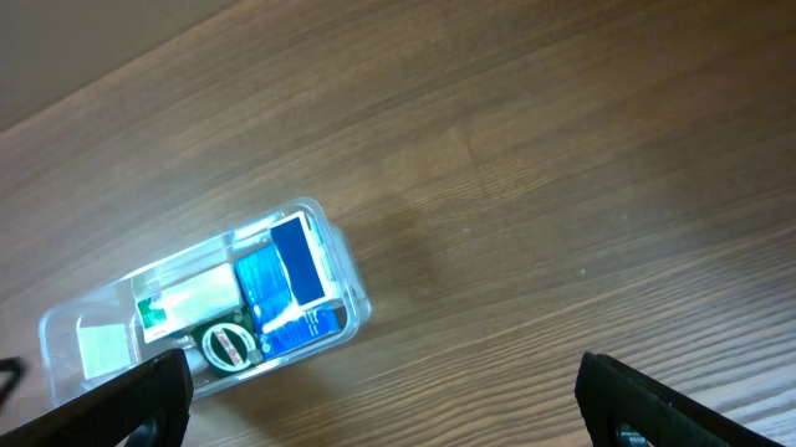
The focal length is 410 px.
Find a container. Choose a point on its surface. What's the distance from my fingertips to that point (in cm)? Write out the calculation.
Where the fingertips would meet: at (393, 369), depth ≈ 9.5 cm
Container: at (205, 303), depth ≈ 43.5 cm
Forward = object depth − fingertip depth = 43.5 − 9.5 = 34.0 cm
Right of the fingertips ≈ -20.4 cm
Down from the fingertips ≈ 5.4 cm
Total distance = √(forward² + right² + down²) = √(34.0² + (-20.4)² + 5.4²) = 40.0 cm
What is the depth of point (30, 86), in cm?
54.0
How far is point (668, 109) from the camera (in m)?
0.403
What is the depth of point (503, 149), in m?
0.430
